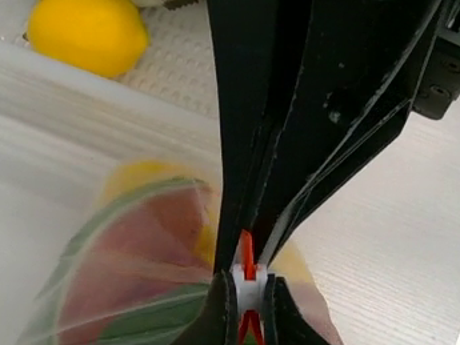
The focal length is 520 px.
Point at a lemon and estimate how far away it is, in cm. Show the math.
Pixel: (86, 25)
Edges: (35, 7), (145, 46)
Apparent span = √((145 - 35)² + (46 - 7)²) = 117 px
Actual span ≈ 8.1 cm
Distance from the camera = focal length · actual span / apparent span = 520 · 8.1 / 117 = 36.0 cm
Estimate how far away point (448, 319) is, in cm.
39.5
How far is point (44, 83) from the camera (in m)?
0.424
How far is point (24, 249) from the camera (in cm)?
39.6
